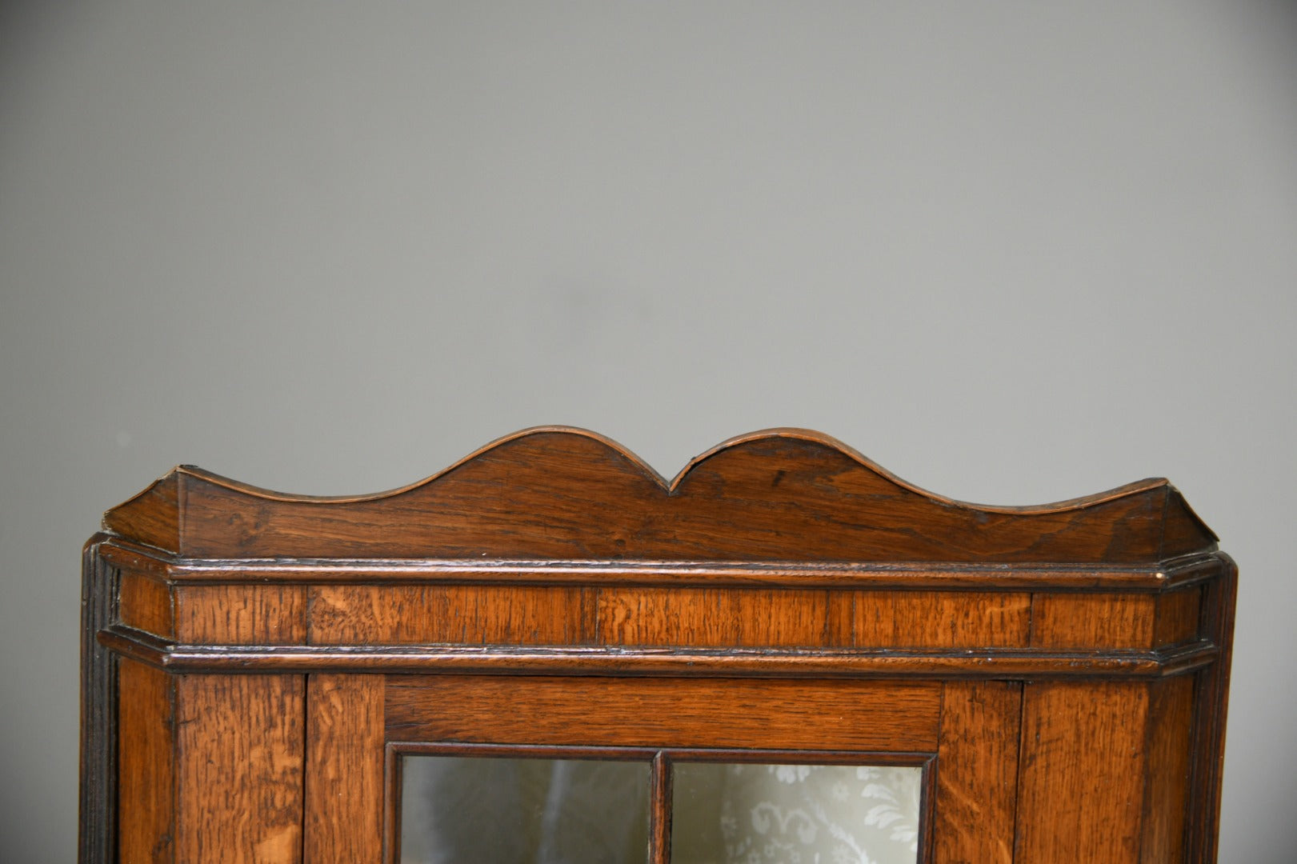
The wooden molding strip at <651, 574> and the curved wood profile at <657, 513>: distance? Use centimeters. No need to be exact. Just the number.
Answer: 4
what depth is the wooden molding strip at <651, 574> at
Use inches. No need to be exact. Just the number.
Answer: 46
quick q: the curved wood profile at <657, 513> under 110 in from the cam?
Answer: yep
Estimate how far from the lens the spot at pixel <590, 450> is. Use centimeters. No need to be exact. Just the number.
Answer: 116
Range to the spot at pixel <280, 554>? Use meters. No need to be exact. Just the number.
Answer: 1.17
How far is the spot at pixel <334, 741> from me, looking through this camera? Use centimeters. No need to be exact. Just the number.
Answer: 118
